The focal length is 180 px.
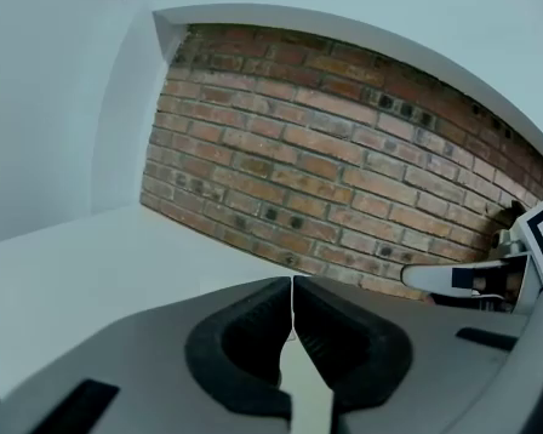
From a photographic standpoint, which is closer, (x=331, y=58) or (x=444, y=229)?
(x=331, y=58)

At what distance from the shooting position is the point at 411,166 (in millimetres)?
436

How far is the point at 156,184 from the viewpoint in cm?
63.1

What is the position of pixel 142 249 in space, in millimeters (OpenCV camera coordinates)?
(-361, 98, 472)

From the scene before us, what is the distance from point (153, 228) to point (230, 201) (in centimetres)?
27.7

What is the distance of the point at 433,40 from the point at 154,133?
903 mm

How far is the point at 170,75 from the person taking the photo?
1.691 feet

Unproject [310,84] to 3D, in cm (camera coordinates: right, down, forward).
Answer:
(10.8, -38.3, 43.6)

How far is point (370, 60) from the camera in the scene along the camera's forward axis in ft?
1.23

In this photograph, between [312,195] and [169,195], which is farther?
[169,195]

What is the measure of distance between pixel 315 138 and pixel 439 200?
1.458 ft

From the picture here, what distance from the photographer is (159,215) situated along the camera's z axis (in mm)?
645

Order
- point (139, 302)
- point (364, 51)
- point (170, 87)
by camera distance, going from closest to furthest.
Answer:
1. point (139, 302)
2. point (364, 51)
3. point (170, 87)

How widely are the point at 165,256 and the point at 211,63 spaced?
0.62 m

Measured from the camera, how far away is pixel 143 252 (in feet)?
1.52

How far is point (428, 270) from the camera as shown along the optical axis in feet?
0.48

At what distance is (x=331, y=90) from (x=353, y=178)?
0.27 meters

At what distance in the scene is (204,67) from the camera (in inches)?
19.05

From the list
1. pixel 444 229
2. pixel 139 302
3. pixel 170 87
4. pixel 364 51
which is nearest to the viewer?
pixel 139 302

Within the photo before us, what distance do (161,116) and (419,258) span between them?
1028 millimetres

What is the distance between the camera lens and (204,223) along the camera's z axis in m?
0.62

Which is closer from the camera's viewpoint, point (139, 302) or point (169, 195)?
point (139, 302)

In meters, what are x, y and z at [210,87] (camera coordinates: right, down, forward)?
(-0.212, -0.412, 0.499)
